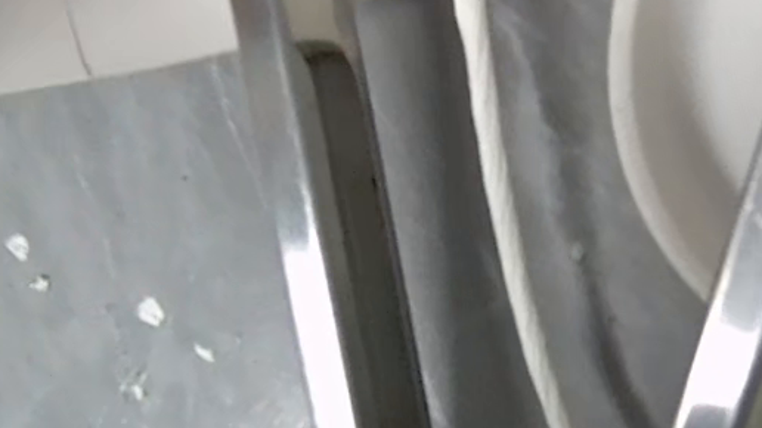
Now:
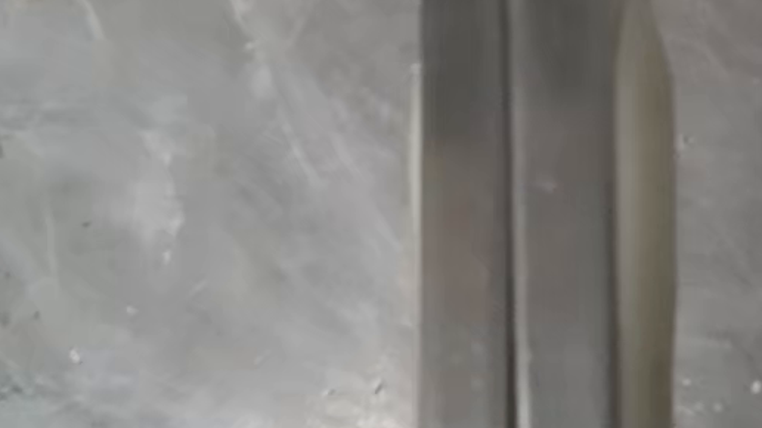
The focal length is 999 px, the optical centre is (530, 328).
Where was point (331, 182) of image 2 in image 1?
out of view
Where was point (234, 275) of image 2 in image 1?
out of view
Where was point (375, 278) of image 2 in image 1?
out of view
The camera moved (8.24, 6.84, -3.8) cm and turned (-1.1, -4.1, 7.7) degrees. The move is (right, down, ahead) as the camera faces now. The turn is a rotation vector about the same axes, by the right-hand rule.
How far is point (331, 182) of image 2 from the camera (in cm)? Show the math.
In image 1: out of view, so can't triangulate
Estimated depth ≈ 17.0 cm
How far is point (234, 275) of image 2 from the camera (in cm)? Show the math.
In image 1: out of view, so can't triangulate
Estimated depth ≈ 17.9 cm
